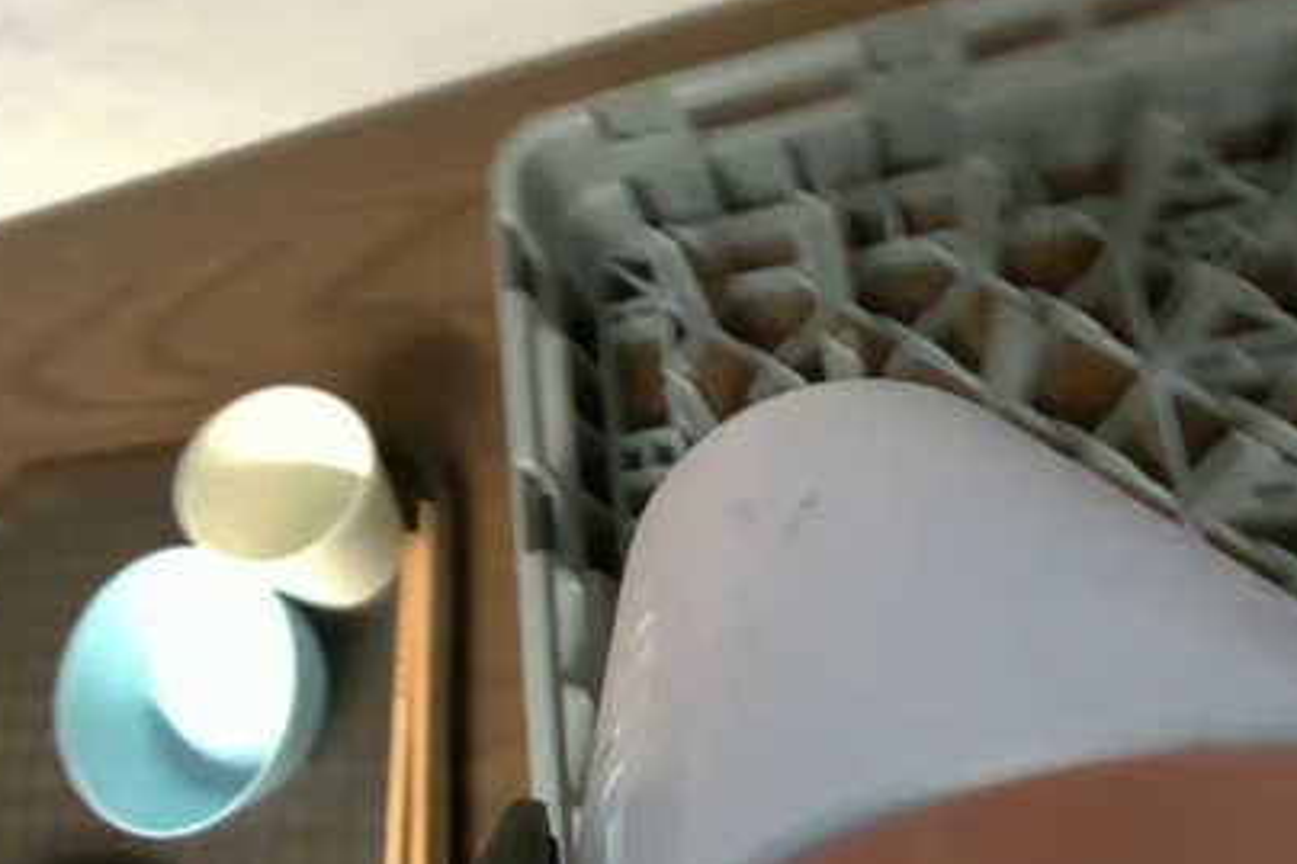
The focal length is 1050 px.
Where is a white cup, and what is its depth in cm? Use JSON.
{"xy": [287, 499], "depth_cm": 42.0}
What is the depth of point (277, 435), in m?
0.416
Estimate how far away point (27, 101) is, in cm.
52.3
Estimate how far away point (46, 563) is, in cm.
53.9
